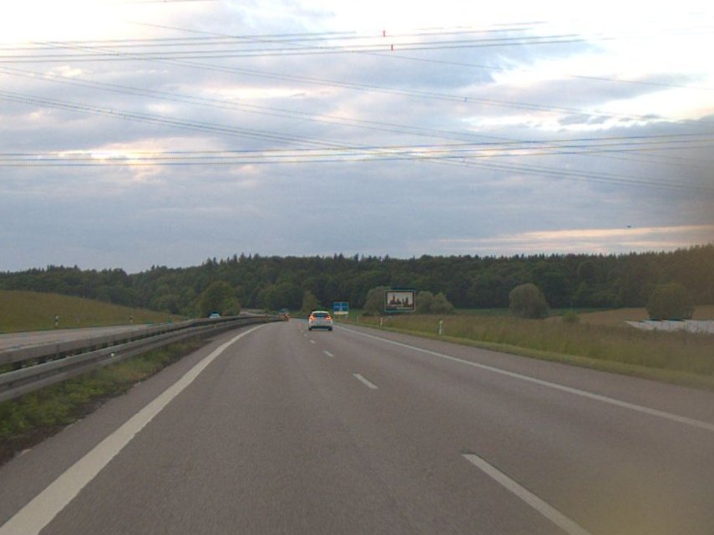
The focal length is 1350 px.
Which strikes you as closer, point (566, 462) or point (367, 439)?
point (566, 462)

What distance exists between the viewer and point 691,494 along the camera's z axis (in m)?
11.3

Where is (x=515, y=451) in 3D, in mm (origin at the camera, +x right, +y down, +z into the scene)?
(1714, 1900, 14673)

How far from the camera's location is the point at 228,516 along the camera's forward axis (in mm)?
9845

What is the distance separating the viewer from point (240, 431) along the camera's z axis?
1644 centimetres

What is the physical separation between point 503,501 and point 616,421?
8.22m

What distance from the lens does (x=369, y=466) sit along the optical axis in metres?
13.0

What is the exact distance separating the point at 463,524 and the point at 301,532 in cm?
123

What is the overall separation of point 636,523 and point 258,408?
35.3 ft

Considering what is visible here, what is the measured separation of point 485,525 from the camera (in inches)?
376

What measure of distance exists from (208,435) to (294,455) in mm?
2366

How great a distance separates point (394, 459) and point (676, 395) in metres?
12.8

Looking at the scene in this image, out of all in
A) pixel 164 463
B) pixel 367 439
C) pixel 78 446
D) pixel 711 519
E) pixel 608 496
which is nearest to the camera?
pixel 711 519

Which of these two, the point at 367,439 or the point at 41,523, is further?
the point at 367,439

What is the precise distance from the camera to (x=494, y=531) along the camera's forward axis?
366 inches

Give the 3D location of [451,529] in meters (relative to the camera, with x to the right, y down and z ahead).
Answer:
(0.66, 1.75, 9.40)

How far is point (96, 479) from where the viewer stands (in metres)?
11.6

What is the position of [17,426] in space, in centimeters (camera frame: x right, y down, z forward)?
(-407, 182, 1596)

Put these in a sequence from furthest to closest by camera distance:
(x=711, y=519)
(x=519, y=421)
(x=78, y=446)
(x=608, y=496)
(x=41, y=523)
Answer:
(x=519, y=421), (x=78, y=446), (x=608, y=496), (x=711, y=519), (x=41, y=523)

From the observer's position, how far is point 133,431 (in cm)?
1622

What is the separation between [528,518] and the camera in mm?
9882

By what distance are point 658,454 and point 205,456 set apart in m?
4.83

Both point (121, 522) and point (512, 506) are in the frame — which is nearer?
point (121, 522)
